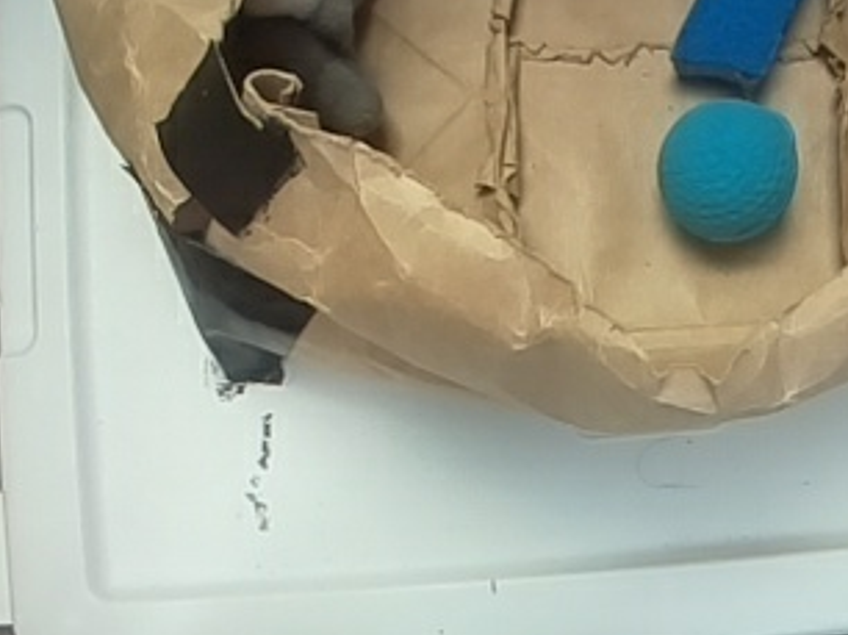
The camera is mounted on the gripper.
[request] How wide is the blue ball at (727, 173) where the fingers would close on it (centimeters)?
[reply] About 4 centimeters.
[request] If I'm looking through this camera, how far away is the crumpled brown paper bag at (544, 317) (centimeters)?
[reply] About 16 centimeters.
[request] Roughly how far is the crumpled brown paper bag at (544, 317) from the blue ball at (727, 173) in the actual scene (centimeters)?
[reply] About 12 centimeters.
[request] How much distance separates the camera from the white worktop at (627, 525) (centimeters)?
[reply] About 28 centimeters.
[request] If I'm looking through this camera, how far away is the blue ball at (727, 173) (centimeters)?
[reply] About 26 centimeters.
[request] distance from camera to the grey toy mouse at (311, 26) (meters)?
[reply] About 0.26 meters.
